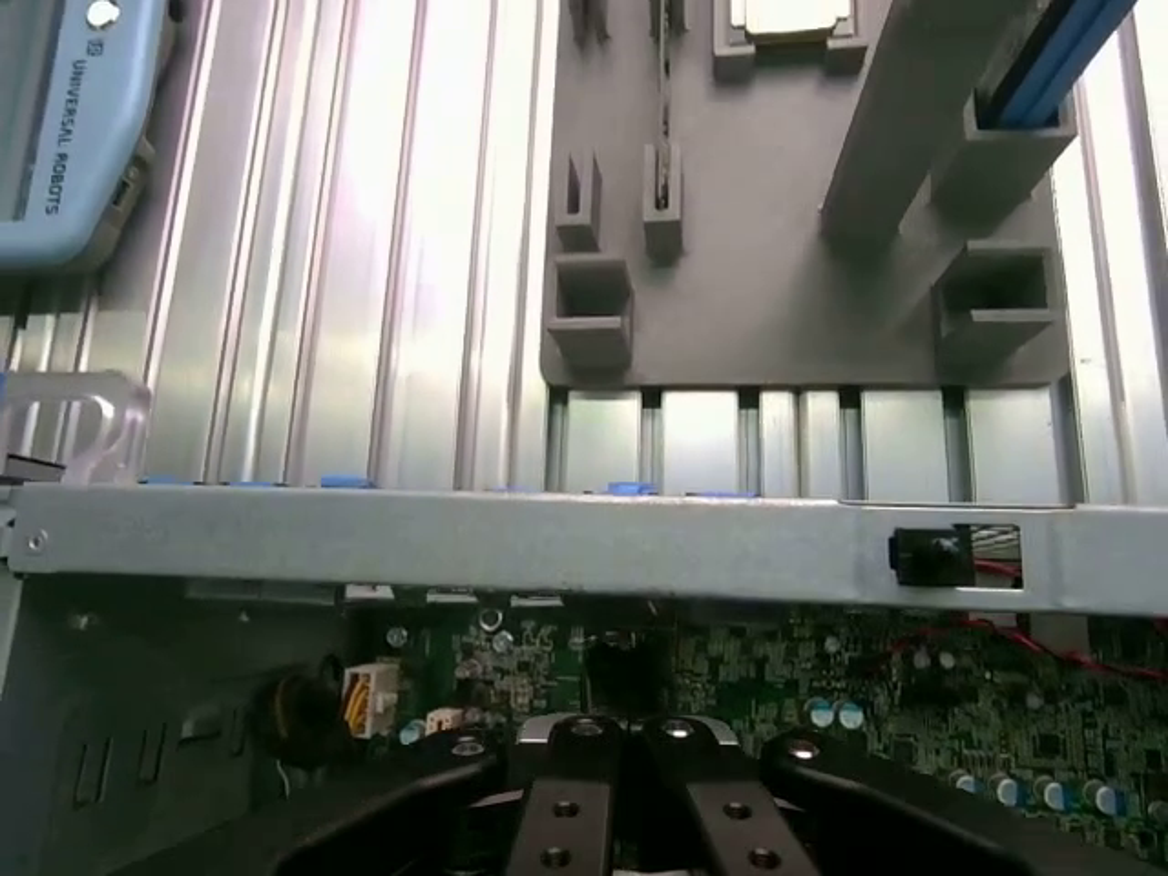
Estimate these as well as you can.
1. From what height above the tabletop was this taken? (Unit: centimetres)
29.2 cm.
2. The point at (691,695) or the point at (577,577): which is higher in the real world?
The point at (577,577).
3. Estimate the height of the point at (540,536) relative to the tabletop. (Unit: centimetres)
17.1 cm.
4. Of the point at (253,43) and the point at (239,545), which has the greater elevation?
The point at (239,545).
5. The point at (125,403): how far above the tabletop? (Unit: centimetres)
13.5 cm.
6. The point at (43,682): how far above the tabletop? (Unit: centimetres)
15.6 cm.
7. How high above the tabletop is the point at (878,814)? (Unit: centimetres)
19.1 cm.
